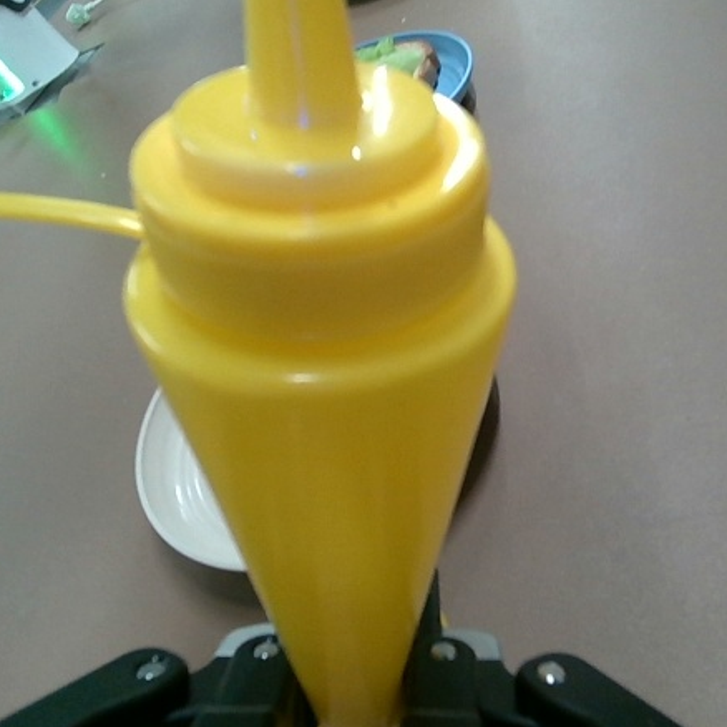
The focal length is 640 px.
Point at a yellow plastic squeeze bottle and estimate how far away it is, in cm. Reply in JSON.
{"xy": [322, 278], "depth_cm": 6.0}
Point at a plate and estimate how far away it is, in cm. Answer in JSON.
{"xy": [178, 502], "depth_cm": 31.8}
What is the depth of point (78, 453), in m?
0.398
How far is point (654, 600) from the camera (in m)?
0.235
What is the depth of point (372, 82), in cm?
6.9
